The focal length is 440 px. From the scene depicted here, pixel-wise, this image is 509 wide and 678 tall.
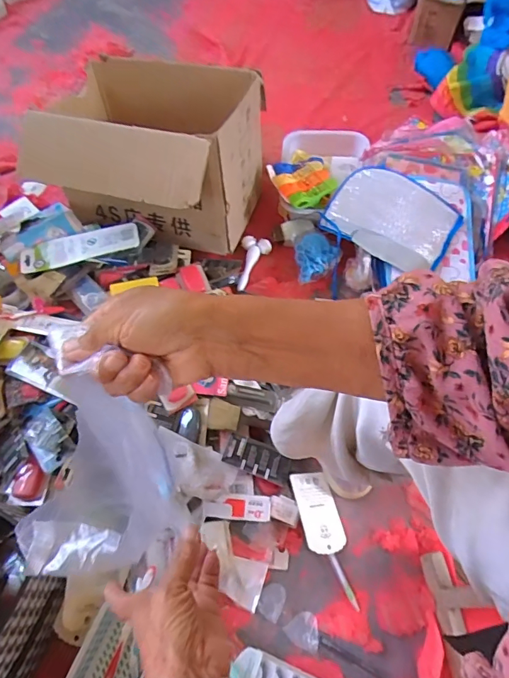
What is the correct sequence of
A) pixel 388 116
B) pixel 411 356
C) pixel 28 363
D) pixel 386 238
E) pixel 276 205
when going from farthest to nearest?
pixel 388 116
pixel 276 205
pixel 386 238
pixel 28 363
pixel 411 356

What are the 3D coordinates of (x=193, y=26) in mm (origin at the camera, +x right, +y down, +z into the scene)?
(-198, -1018, 1429)

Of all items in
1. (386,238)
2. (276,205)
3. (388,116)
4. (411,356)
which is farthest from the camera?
(388,116)

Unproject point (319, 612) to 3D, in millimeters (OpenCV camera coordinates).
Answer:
(97, 407, 653)

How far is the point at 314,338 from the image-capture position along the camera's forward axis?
28.6cm

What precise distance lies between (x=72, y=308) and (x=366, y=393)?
2.304 feet

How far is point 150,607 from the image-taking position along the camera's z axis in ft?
1.021

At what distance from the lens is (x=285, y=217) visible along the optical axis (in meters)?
1.062

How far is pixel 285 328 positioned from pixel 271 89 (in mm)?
1201

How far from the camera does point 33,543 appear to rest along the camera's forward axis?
0.317 m

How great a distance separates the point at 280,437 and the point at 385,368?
343 mm

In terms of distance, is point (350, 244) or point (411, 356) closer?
point (411, 356)

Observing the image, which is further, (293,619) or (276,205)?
(276,205)

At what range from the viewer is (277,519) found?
70.1cm

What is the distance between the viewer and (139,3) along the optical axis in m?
1.527

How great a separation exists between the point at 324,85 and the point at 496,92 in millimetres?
471

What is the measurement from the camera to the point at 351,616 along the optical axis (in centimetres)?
65.0

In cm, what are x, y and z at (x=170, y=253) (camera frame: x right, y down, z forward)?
(-17.7, -18.0, 92.5)

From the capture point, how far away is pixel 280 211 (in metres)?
1.067

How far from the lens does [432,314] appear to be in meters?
0.276

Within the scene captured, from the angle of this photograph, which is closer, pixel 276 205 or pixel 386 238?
pixel 386 238

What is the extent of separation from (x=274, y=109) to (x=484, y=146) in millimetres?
543

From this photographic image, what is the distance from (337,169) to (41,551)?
0.975m
